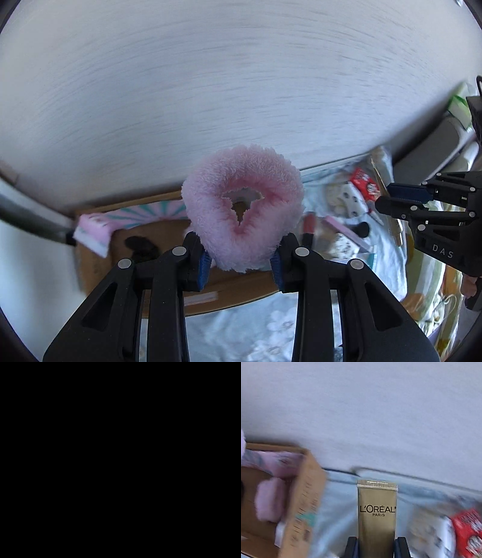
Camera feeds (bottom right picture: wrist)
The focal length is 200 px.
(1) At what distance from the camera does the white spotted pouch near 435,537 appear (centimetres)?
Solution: Close to 27.7 cm.
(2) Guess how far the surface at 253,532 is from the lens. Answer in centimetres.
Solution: Somewhere near 31.3 cm.
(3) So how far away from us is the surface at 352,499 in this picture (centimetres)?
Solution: Maybe 32.8 cm.
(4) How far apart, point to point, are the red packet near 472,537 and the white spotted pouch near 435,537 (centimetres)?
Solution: Close to 6.8 cm.
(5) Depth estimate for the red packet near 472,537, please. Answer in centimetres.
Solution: It's roughly 27.3 cm from the lens.
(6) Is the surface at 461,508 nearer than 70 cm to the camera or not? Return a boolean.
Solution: true
